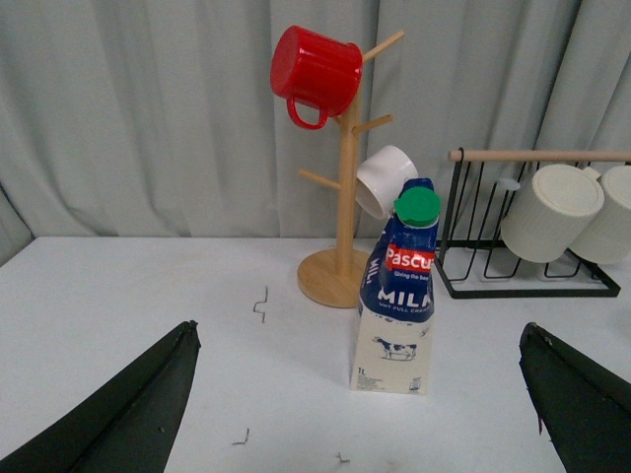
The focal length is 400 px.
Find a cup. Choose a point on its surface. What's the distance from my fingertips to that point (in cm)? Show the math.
Where the fingertips would meet: at (350, 325), depth ≈ 10.2 cm
Cup: at (316, 69), depth ≈ 36.2 cm
Ahead = object depth - fingertip depth = 36.2 - 10.2 = 26.0 cm
Right of the fingertips ≈ -0.8 cm
Down from the fingertips ≈ -18.1 cm
Total distance = √(ahead² + right² + down²) = √(26.0² + (-0.8)² + (-18.1)²) = 31.7 cm
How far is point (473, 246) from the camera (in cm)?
61.3
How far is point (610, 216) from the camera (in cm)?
43.8
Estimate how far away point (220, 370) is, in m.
0.414
